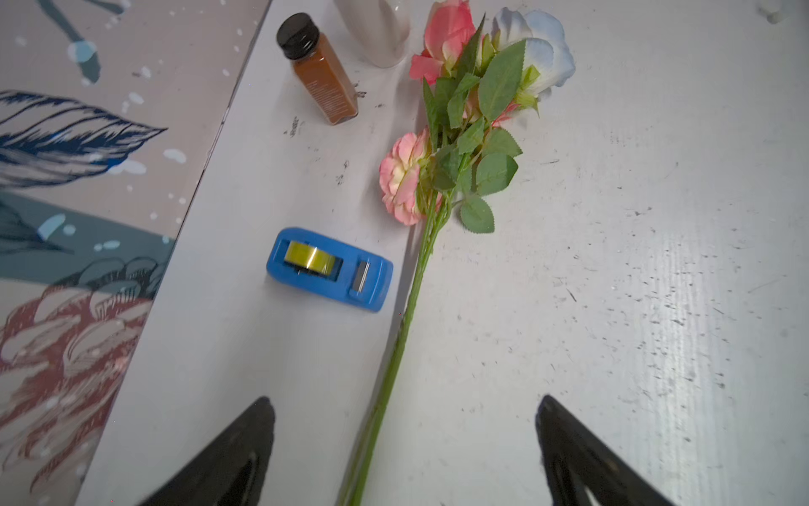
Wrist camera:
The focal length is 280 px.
- If you packed items into a bag while scanning the picture left to right, would the bouquet go in after the brown spice jar?
- yes
- If a line-scan sensor read this frame column by column starting from the left edge, which would it capture first, the bouquet or the brown spice jar?
- the brown spice jar
